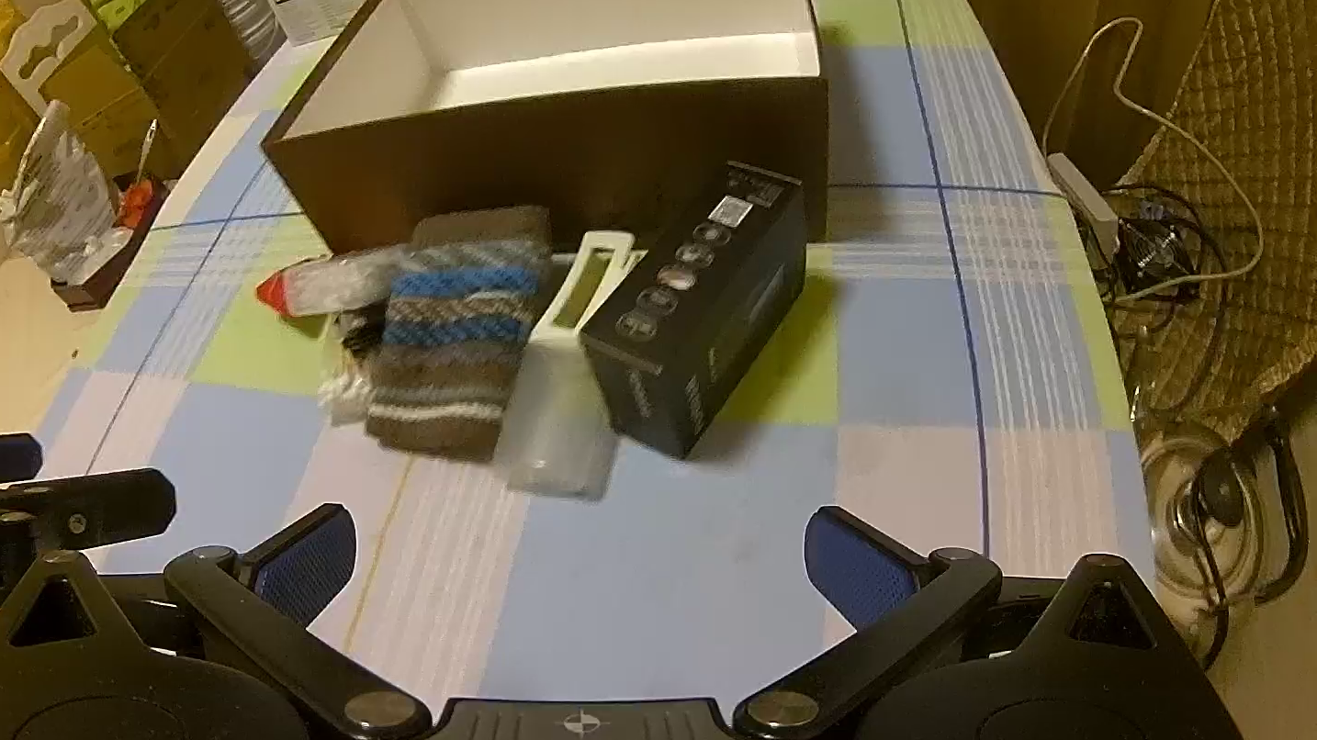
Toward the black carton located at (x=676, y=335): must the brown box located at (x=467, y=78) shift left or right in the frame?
right
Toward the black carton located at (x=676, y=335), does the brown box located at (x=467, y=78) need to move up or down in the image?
down
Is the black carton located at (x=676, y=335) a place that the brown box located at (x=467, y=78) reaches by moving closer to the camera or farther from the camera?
closer
